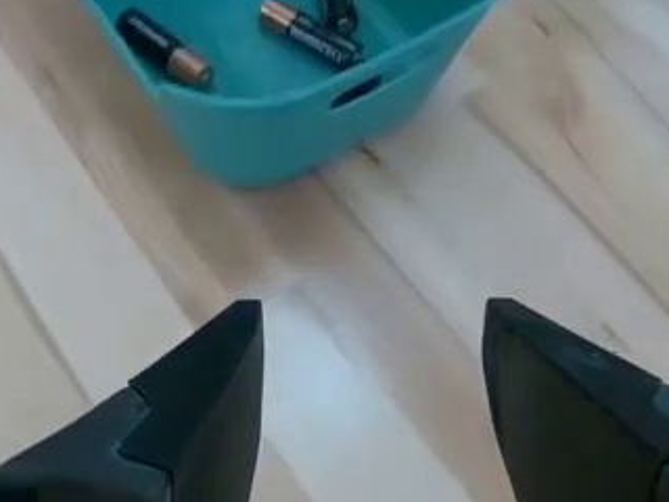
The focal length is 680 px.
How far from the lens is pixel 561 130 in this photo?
0.307 metres

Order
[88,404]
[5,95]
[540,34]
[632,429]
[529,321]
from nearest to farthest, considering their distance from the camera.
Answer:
[632,429] < [529,321] < [88,404] < [5,95] < [540,34]

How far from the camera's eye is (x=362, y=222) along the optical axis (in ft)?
0.906

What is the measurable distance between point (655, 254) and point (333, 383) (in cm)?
14.6

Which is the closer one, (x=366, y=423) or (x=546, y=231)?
(x=366, y=423)

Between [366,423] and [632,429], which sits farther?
[366,423]

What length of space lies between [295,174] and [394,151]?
49mm

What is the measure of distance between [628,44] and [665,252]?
4.36 inches

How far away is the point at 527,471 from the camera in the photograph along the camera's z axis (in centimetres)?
8.9

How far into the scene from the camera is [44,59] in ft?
0.949

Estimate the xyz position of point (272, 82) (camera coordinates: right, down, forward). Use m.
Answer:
(-0.027, -0.074, 0.294)

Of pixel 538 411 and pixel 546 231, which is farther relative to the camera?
pixel 546 231

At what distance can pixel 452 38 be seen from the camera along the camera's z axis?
0.231 metres

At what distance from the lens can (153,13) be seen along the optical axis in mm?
303

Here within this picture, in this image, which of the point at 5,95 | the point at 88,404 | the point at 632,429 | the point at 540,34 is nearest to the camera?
the point at 632,429

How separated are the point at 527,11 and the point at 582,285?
14.4 cm

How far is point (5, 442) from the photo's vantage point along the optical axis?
0.227 meters

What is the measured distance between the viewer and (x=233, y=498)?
8.7 cm

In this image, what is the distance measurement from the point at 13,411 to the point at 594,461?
21.3 centimetres

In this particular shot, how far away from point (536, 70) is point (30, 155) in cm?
23.0

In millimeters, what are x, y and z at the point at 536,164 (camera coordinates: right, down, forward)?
(87, -38, 298)

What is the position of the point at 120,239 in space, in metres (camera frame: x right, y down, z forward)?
(-0.084, -0.005, 0.260)

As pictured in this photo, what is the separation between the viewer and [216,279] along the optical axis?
259mm
